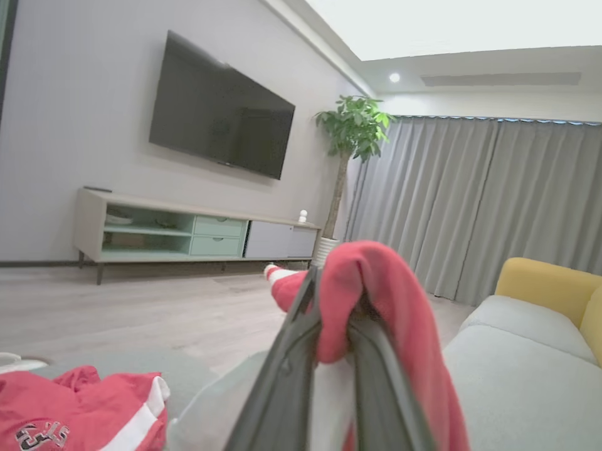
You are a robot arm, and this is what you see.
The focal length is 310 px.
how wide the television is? ~0.69m
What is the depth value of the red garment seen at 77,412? ~0.37m
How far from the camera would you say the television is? ~2.32m
